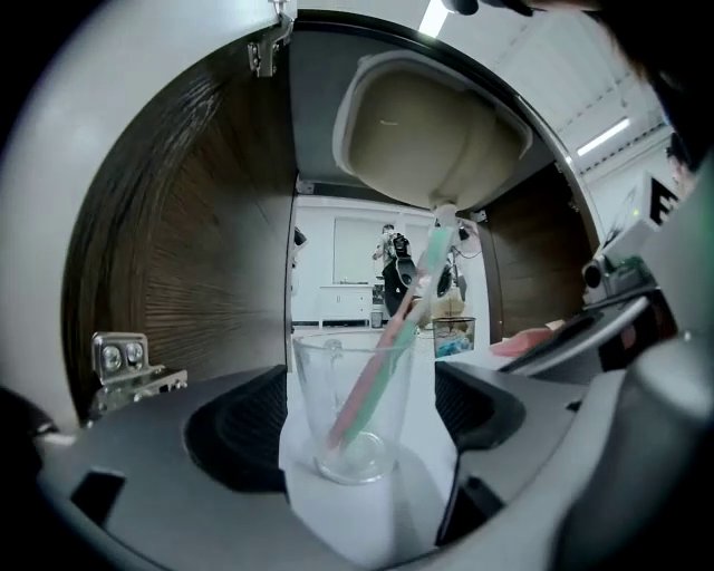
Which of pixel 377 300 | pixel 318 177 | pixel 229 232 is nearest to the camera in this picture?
pixel 229 232

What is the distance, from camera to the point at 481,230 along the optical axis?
63.3 centimetres

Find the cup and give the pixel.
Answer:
(348, 407)

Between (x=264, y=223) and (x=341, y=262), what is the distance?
3645 mm

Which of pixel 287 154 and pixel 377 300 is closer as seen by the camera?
pixel 287 154

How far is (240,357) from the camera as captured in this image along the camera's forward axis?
155 mm

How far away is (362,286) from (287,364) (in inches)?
112.39

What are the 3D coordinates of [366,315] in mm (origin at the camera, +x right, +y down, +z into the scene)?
(127, 594, 3142)

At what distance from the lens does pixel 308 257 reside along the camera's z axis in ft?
11.95

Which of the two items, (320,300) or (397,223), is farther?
(397,223)

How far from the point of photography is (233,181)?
0.13 m

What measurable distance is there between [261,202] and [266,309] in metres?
0.17

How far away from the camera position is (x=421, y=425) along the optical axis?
14.4cm

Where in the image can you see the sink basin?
(430, 117)

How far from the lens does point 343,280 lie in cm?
378.3

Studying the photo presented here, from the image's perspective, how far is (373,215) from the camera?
4.17 metres

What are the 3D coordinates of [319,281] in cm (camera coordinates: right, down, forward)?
(-87.2, -4.5, 360.7)

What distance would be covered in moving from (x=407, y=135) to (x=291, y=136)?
0.27 meters

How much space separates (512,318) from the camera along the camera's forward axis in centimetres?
49.9
